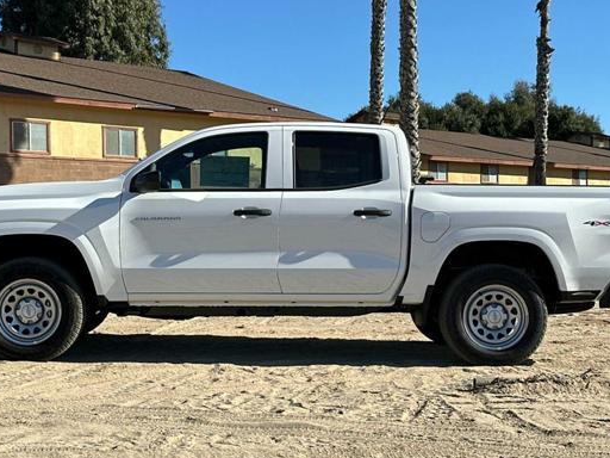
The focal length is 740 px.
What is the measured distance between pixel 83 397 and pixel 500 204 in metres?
3.73

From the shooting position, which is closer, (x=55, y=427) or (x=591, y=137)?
(x=55, y=427)

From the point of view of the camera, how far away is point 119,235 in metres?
6.39

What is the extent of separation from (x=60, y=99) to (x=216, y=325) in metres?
13.7

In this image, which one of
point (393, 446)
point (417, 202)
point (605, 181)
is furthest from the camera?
point (605, 181)

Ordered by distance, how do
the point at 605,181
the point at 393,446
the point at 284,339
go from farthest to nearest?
1. the point at 605,181
2. the point at 284,339
3. the point at 393,446

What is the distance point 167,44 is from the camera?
143ft

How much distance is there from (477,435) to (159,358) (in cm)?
338

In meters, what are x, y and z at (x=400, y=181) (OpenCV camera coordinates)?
(0.83, -0.41, 6.46)

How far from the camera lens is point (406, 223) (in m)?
6.34

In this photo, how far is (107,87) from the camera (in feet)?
77.2

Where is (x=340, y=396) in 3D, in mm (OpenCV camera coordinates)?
(259, 1233, 5462)

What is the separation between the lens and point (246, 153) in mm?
6611

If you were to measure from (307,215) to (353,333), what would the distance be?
262 cm

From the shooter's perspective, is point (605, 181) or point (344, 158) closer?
point (344, 158)

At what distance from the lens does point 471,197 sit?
21.1 ft

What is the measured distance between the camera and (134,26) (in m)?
40.6

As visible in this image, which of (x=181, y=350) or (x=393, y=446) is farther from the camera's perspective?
(x=181, y=350)

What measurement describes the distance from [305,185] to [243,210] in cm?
59

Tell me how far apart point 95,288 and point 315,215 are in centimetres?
201

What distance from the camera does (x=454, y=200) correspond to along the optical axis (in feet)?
20.9

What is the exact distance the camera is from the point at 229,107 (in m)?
24.1

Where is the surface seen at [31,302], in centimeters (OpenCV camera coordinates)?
(-241, 65, 648)
